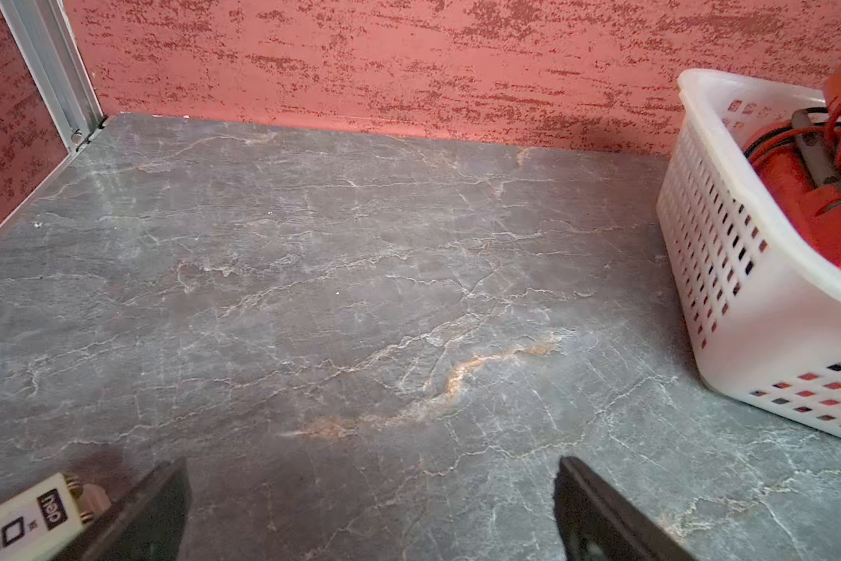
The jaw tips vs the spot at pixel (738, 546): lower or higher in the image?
higher
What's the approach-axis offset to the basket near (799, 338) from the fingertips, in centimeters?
7.4 centimeters
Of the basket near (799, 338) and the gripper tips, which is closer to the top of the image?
the basket near (799, 338)
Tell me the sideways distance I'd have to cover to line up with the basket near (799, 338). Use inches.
7.6 inches right
